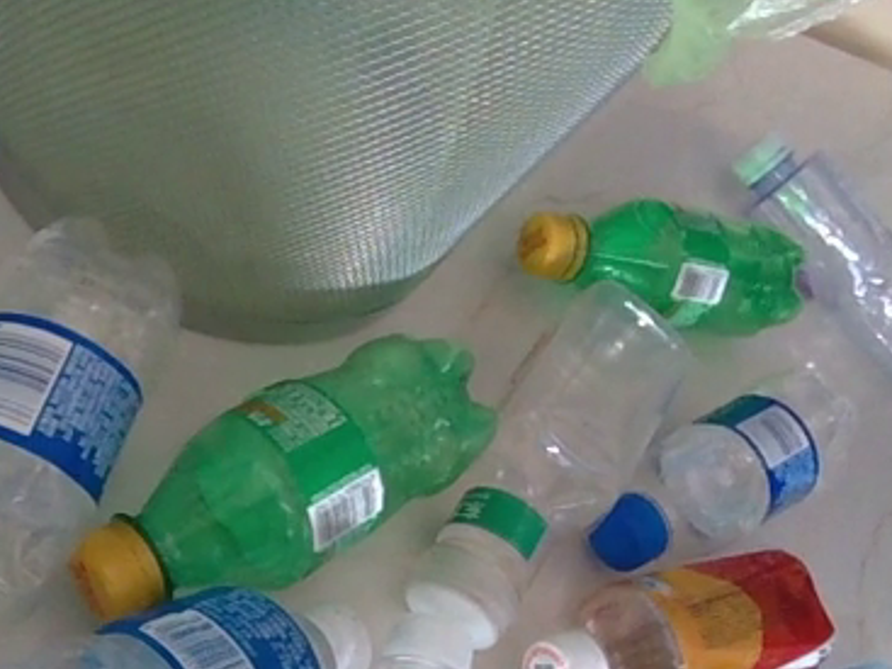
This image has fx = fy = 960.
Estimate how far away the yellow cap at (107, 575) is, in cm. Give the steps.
Real span: about 2.5 cm
Endpoints: (80, 589), (154, 552)
Apparent span = sqrt((154 - 80)^2 + (589 - 552)^2) = 83 px
Distance from the camera = focal length * real span / apparent span = 960 * 2.5 / 83 = 28.9 cm
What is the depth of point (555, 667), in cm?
34.5
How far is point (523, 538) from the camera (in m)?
0.35
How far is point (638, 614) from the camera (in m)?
0.36
